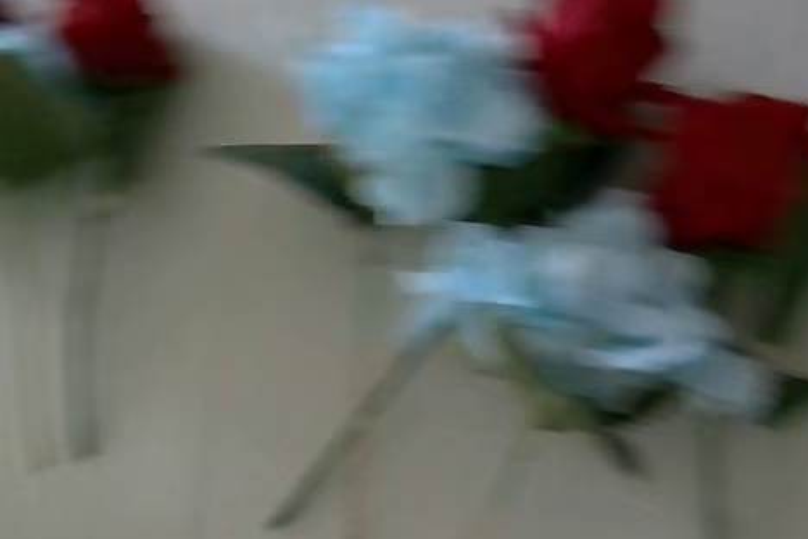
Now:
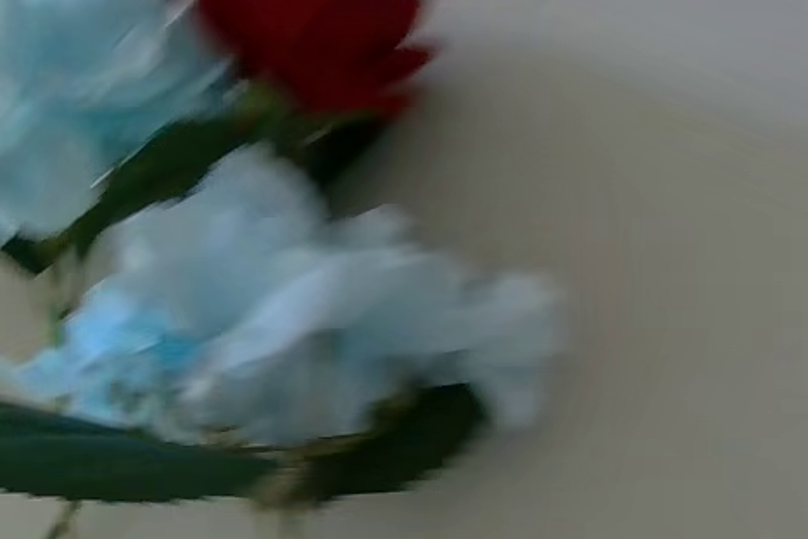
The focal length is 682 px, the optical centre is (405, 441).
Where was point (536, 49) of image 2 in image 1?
[721, 97]
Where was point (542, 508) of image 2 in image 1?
[690, 424]
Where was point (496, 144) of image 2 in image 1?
hidden
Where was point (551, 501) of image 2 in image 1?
[696, 420]
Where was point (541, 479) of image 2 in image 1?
[691, 405]
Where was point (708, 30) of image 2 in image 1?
out of view
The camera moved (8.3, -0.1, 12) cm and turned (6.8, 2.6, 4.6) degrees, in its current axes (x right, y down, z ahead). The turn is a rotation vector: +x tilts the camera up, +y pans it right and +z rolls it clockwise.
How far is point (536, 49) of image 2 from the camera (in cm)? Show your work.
Same point in image 1: (721, 97)
Lens distortion: small
Corrected for the turn = (721, 97) rotated by (-6.8, -2.6, -4.6) degrees = (646, 177)
Disparity in y = 177 - 49 = 128 px
Pixels from centre = 177 - 441 = -264 px
Depth = (focal length * move down - pixels from centre * move ahead) / disparity = (682 * (-0.1) - (-264) * 12) / 128 = (-68.2 - (-3168)) / 128 = 3099.8 / 128 = 24.2 cm
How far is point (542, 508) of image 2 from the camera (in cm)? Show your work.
Same point in image 1: (690, 424)
Lens distortion: small
Corrected for the turn = (690, 424) rotated by (-6.8, -2.6, -4.6) degrees = (656, 483)
Disparity in x = 656 - 542 = 114 px
Pixels from centre = 656 - 405 = 251 px
Depth = (focal length * move right - pixels from centre * move ahead) / disparity = (682 * 8.3 - 251 * 12) / 114 = (5660.6 - 3012) / 114 = 2648.6 / 114 = 23.2 cm
